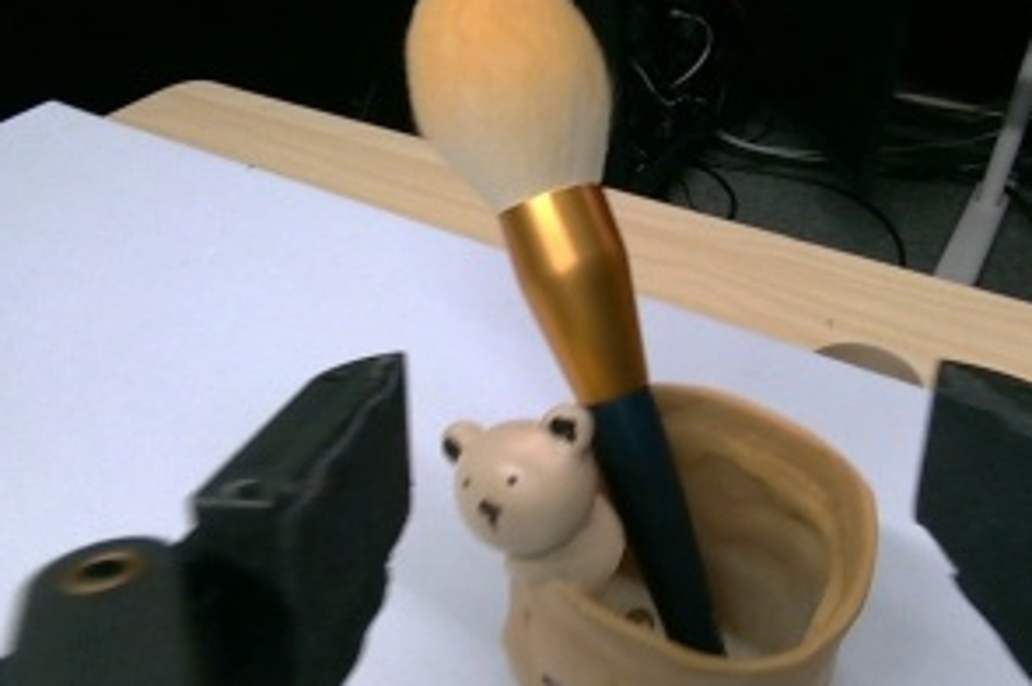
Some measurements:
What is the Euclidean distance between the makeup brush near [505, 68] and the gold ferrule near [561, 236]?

Around 3.5 cm.

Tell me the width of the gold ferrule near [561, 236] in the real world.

Around 2.1 cm.

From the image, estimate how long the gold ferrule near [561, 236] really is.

Around 4.6 cm.

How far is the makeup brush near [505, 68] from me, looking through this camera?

Around 15.0 cm.

